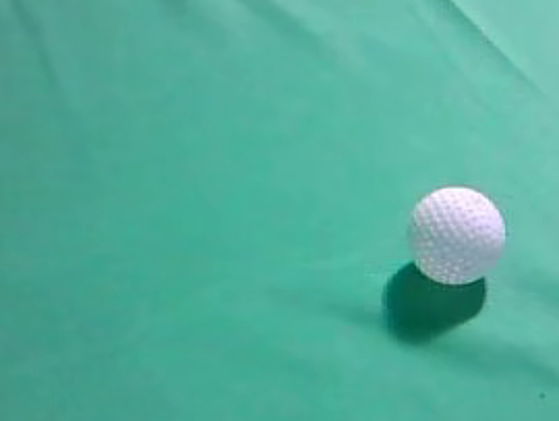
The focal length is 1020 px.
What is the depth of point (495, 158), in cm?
48.5
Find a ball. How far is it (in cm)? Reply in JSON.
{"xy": [456, 231], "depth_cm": 40.2}
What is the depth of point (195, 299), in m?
0.435
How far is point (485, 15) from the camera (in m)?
0.570
